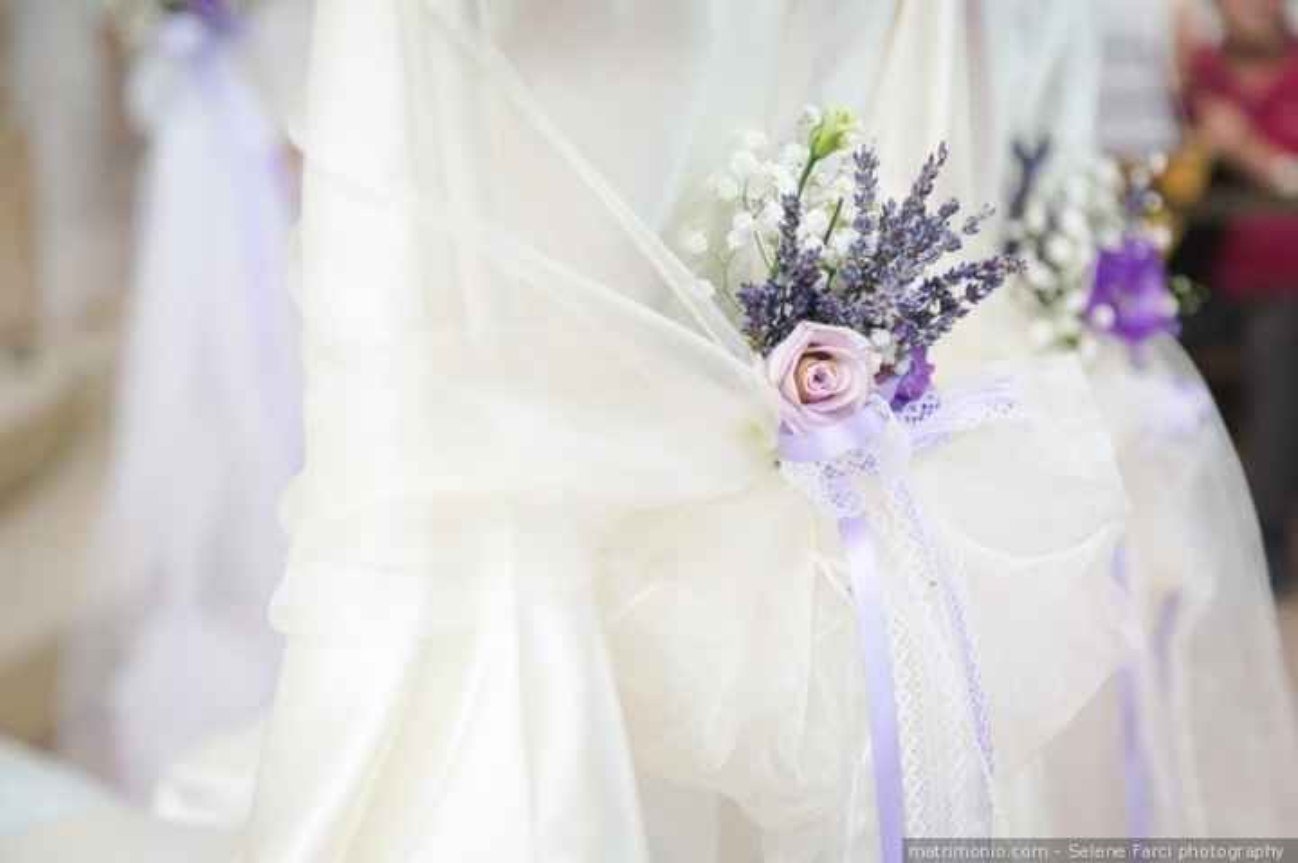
Compute the depth of the pink rose in camera coordinates. (Unit: inches) Answer in a sentence. The camera depth at the pink rose is 39.0 in.
Compare the depth of the spot at pixel <1129, 222> and the lavender sprig. Which is farther? Answer in a sentence. Between the spot at pixel <1129, 222> and the lavender sprig, the more distant from the lens is the spot at pixel <1129, 222>.
Give me the depth of the ribbon tail seen at <1131, 728>. (Unit: inches) Answer in a sentence. The camera is separated from the ribbon tail seen at <1131, 728> by 49.1 in.
What's the distance to the spot at pixel <1077, 54> from the camera position in inches? Answer in a sentence. Along the camera's viewing axis, the spot at pixel <1077, 54> is 49.5 in out.
